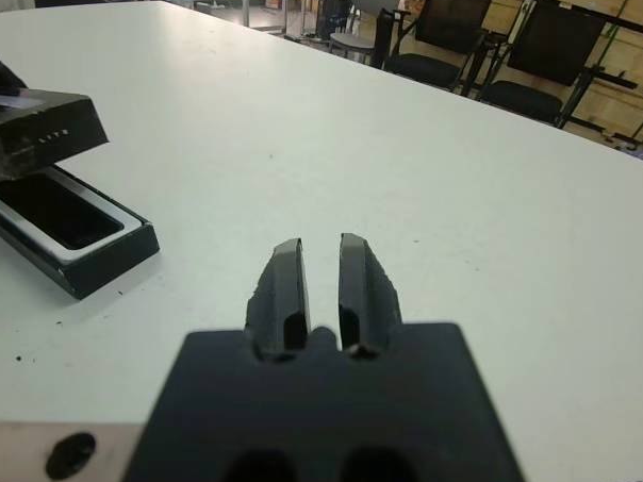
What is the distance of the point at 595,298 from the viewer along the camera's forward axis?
0.693ft

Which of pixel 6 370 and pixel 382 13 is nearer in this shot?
pixel 6 370

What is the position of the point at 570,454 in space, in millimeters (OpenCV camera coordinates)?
(113, 97, 133)

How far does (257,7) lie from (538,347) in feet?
18.351

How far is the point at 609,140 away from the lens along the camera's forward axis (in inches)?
80.64

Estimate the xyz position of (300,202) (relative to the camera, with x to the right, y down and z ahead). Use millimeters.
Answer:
(-16, -30, 250)

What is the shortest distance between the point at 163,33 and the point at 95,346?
2.042ft

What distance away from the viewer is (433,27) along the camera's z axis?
220.0 cm

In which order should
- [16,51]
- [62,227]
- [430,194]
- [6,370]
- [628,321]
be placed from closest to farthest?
[6,370]
[62,227]
[628,321]
[430,194]
[16,51]

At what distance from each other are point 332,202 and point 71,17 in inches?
27.64

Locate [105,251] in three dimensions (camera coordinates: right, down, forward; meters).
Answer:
(-0.109, 0.006, 0.163)

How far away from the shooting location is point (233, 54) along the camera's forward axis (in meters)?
0.531

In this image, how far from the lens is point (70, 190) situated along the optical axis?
0.625 feet

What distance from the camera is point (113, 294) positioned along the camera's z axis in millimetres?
167

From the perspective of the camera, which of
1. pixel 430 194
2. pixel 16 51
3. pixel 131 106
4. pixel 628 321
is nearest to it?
pixel 628 321

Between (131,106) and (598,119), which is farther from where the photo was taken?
(598,119)

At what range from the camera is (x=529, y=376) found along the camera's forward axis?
0.528 ft

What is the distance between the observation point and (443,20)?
216.3 cm

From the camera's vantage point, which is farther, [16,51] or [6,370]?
[16,51]

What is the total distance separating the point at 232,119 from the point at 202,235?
189 millimetres

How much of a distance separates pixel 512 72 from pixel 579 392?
2.627 metres

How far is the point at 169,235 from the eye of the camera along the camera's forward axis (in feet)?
0.673

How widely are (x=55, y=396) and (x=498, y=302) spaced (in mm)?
234
